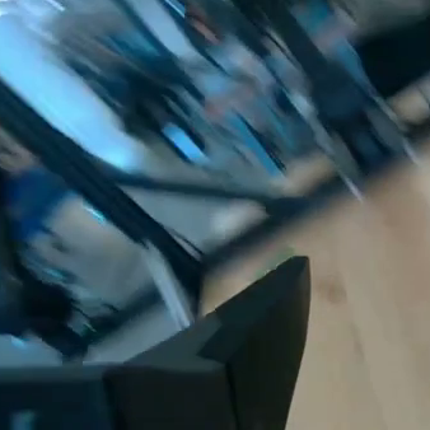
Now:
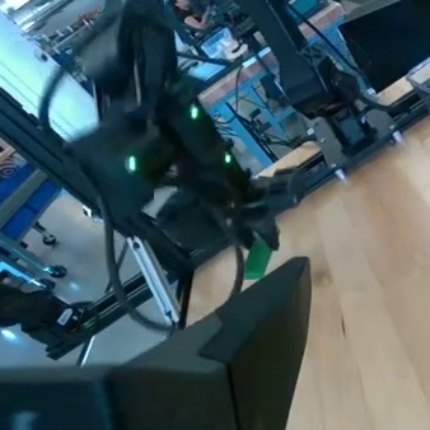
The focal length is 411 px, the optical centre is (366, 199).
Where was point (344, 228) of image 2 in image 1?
[357, 242]
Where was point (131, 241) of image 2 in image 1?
[143, 247]
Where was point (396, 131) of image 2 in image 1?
[409, 147]
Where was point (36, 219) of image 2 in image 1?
[47, 222]
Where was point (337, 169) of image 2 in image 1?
[349, 182]
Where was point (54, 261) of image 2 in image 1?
[62, 266]
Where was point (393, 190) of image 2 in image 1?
[407, 206]
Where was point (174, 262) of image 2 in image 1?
[186, 270]
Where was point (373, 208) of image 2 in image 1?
[386, 223]
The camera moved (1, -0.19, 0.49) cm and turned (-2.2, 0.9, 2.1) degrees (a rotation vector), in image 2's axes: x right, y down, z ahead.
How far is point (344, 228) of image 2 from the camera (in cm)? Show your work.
Same point in image 1: (357, 242)
Lens distortion: small
With the camera's turn undone = (357, 242) rotated by (2.2, -0.9, -2.1) degrees = (352, 227)
Disparity in x = 352 − 344 = 8 px, too small to triangulate
Estimated depth ≈ 54.2 cm
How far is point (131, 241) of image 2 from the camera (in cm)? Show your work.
Same point in image 1: (143, 247)
Lens distortion: small
With the camera's turn undone = (143, 247) rotated by (2.2, -0.9, -2.1) degrees = (137, 240)
Disparity in x = 137 − 131 = 6 px, too small to triangulate
Estimated depth ≈ 61.8 cm
